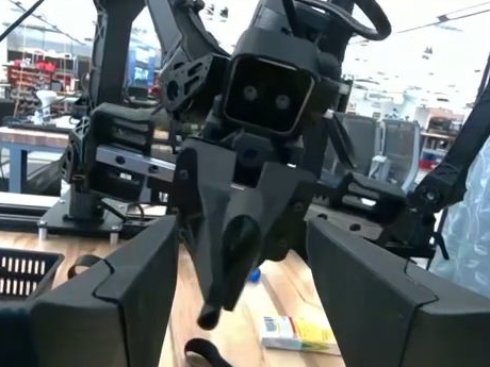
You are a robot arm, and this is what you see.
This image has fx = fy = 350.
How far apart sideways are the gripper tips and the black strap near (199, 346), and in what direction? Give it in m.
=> 0.022 m left, roughly.
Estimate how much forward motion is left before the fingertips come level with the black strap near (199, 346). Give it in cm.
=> 15.0 cm.
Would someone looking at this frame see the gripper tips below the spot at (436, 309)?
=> No.
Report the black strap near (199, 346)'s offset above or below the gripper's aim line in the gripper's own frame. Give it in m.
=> You'd move 0.200 m down.
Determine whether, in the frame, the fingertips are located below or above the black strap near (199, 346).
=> In the frame, the fingertips are above the black strap near (199, 346).
